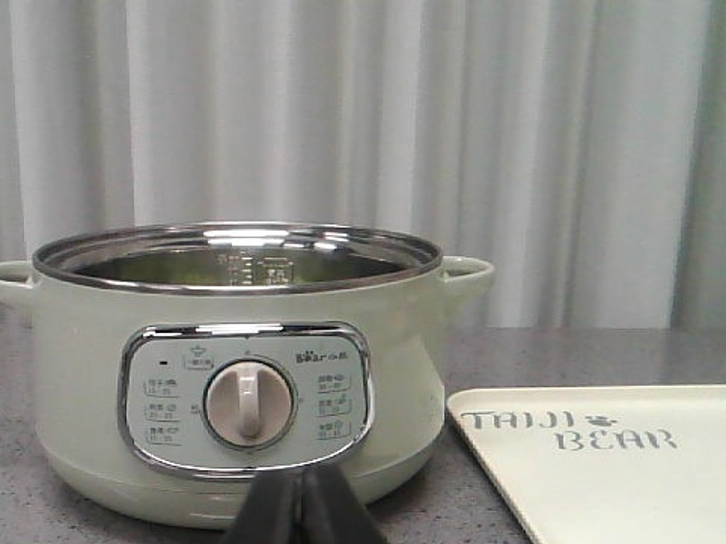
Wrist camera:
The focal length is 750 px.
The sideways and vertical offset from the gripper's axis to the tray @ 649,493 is 0.205m right and 0.170m down.
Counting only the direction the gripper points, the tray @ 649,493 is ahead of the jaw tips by 0.256m.
